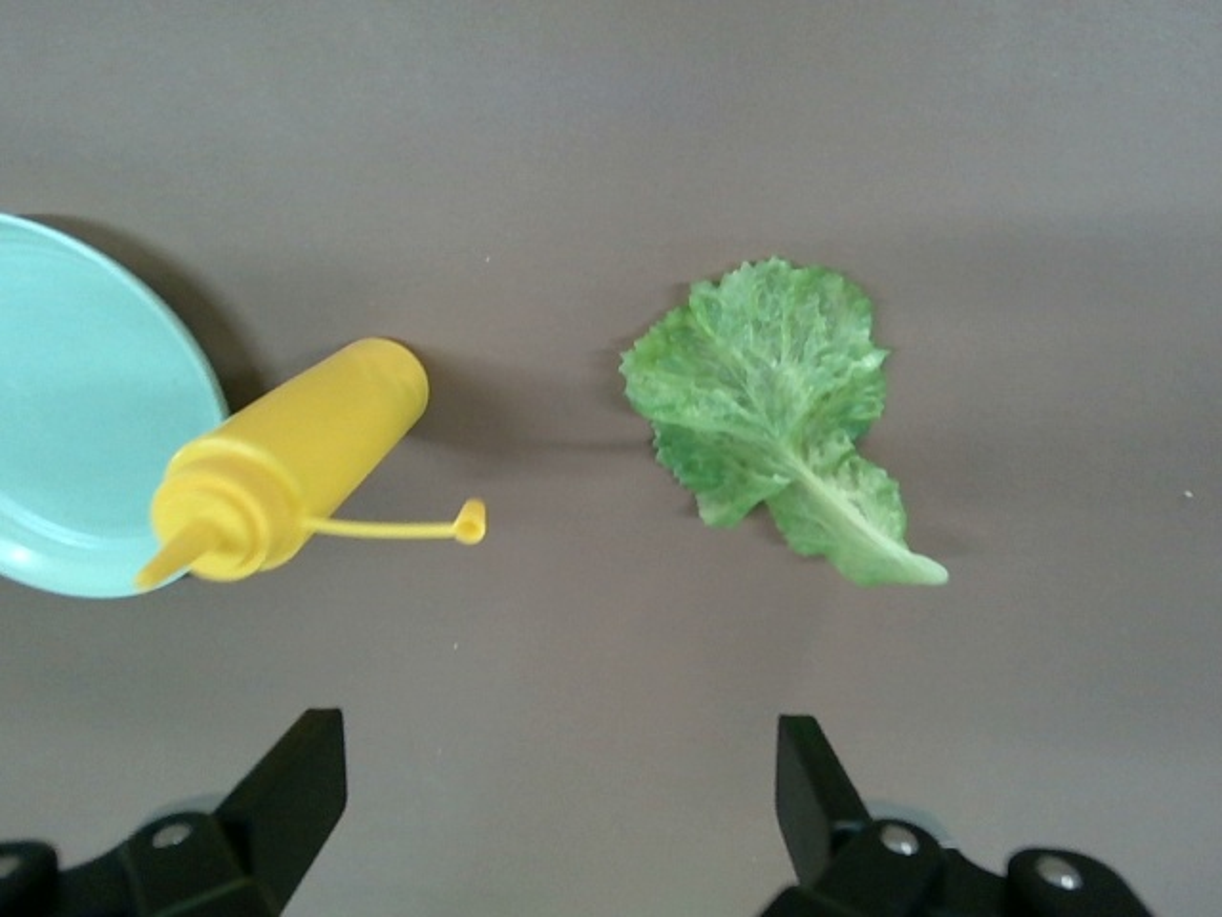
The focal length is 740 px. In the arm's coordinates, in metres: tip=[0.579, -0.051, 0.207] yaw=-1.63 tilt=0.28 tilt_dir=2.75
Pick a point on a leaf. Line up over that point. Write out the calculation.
Leaf: at (776, 411)
Where the gripper would land: (628, 423)
Gap right in the image ≈ 0.067 m
Gap up in the image ≈ 0.014 m
Image right, in the arm's axes = (cos(yaw), sin(yaw)) = (cos(-1.63), sin(-1.63)) = (-0.059, -0.998)
Image up, in the arm's axes = (-sin(yaw), cos(yaw)) = (0.998, -0.059)
Move = gap right * image right + gap up * image up = 0.067 * (-0.059, -0.998) + 0.014 * (0.998, -0.059) = (0.010, -0.068) m
Goal = tip + move = (0.579, -0.051) + (0.010, -0.068) = (0.589, -0.119) m
Distance to move = sqrt(0.010^2 + (-0.068)^2) = 0.069 m
Lined up to begin with (within 0.02 m)? 0.069 >= 0.02, so no
